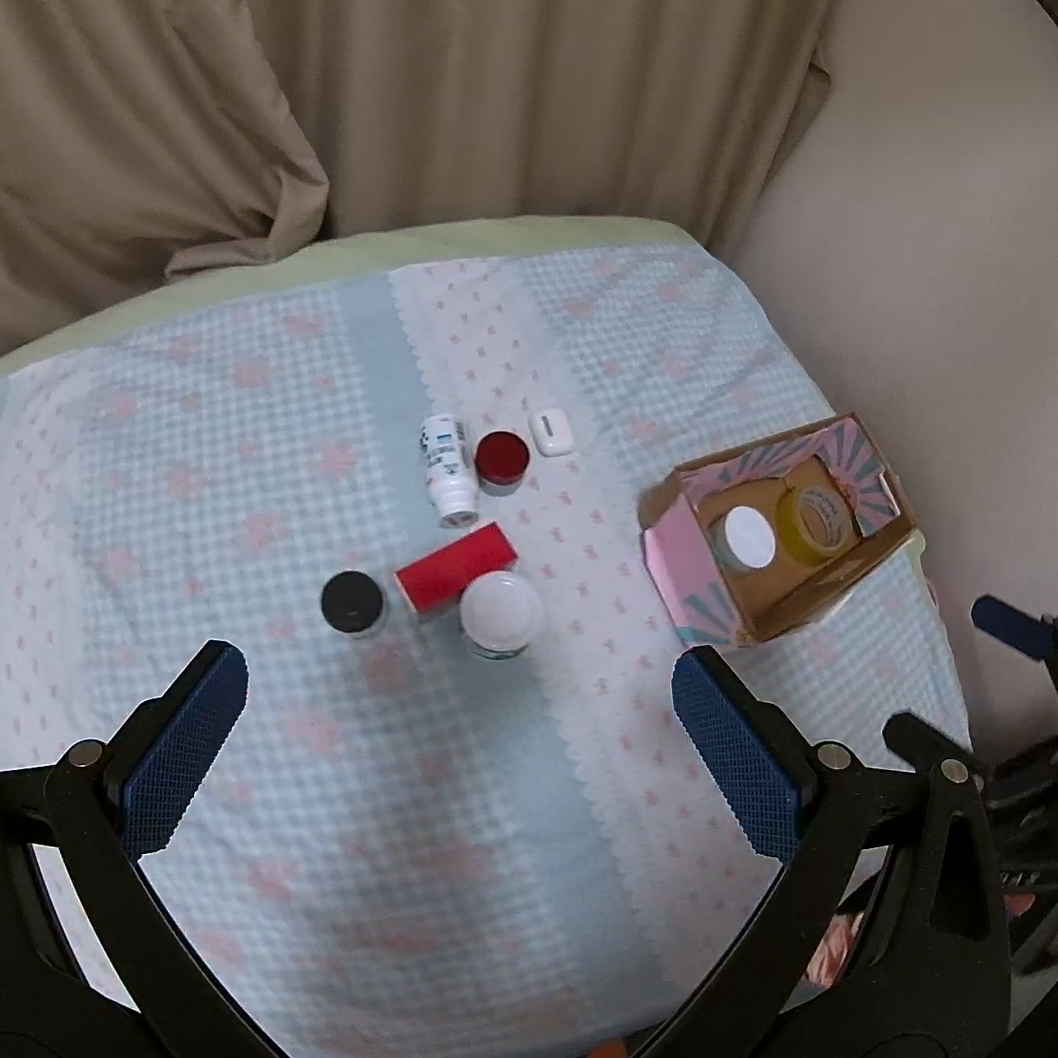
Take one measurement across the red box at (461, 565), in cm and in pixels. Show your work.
Actual size ≈ 10.5 cm
Opposite edges: (406, 597), (508, 540)
Size in the image = √((508 - 406)² + (597 - 540)²) = 117 px
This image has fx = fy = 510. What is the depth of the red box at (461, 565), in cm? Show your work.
Distance = focal length × actual size / size in the image = 510 × 10.5 / 117 = 45.8 cm
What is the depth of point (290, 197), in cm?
60.4
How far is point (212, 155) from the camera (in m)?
0.514
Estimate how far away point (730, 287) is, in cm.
68.5
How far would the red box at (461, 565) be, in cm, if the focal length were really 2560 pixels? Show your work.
Distance = focal length × actual size / size in the image = 2560 × 10.5 / 117 = 229.7 cm
